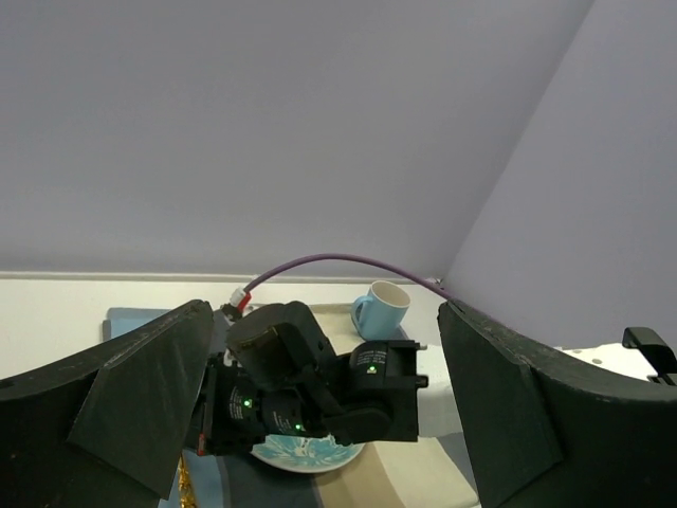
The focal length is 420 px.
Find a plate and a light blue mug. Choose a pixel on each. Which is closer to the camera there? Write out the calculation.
Plate: pixel (294, 454), depth: about 52.2 cm
Light blue mug: pixel (377, 312), depth: about 76.4 cm
Compare the depths: 52.2 < 76.4
Answer: plate
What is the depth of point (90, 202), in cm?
65.4
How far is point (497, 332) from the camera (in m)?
0.11
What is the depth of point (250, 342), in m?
0.34
